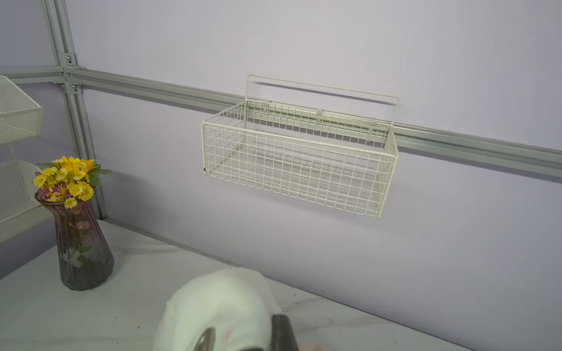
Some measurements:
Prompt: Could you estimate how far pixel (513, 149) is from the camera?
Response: 40.6 cm

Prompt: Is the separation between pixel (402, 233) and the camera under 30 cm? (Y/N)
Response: N

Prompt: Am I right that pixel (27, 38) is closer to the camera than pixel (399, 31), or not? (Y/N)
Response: N

